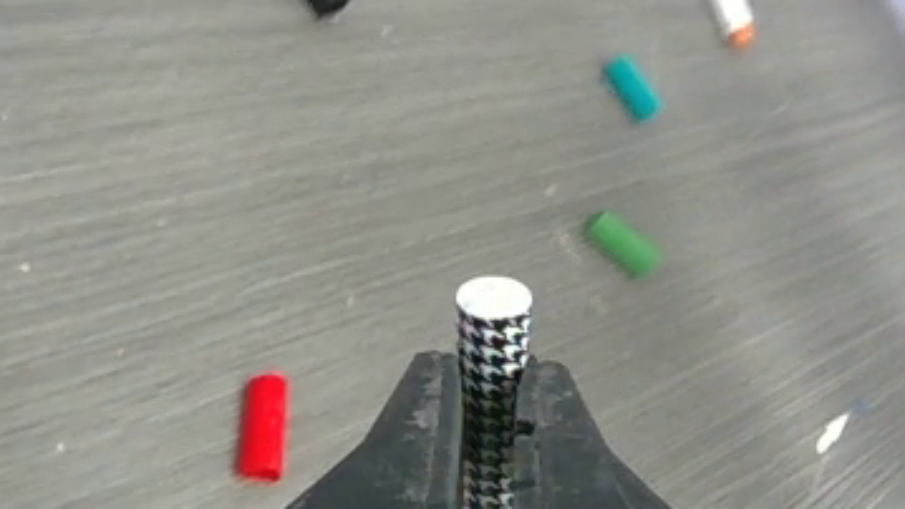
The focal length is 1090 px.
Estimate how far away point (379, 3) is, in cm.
43.4
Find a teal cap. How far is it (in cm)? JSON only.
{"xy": [628, 86], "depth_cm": 49.2}
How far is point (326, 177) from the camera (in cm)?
38.0
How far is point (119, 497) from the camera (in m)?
0.293
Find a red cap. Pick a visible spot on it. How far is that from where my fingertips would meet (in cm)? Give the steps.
Where the fingertips would meet: at (483, 392), depth ≈ 14.9 cm
Red cap: at (260, 424), depth ≈ 31.8 cm
Forward = object depth - fingertip depth = 31.8 - 14.9 = 16.9 cm
Right of the fingertips ≈ -6.8 cm
Down from the fingertips ≈ 3.0 cm
Straight-line distance = √(forward² + right² + down²) = √(16.9² + (-6.8)² + 3.0²) = 18.5 cm
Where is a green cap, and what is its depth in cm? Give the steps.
Position in the image: (621, 243)
Edge pixels: (588, 217), (653, 269)
Apparent size = √((653 - 588)² + (269 - 217)²) = 83 px
True size ≈ 3.4 cm
Depth = focal length · true size / apparent size = 1090 · 3.4 / 83 = 44.7 cm
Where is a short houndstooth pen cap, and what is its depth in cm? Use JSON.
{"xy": [492, 356], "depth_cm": 13.8}
